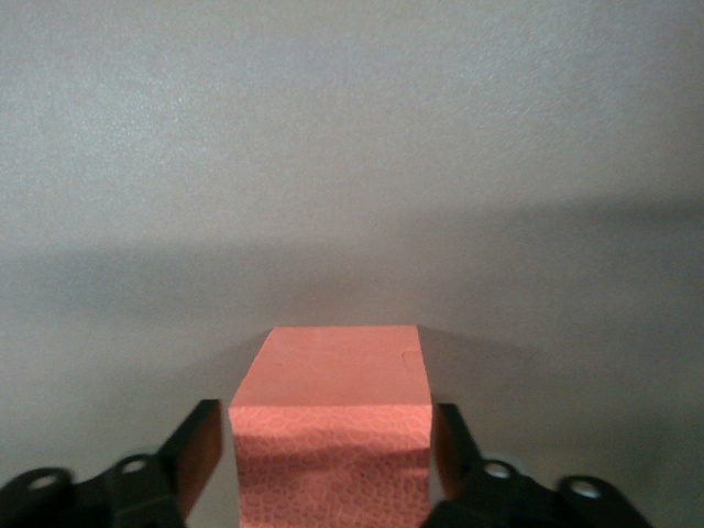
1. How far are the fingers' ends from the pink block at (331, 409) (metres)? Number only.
0.052
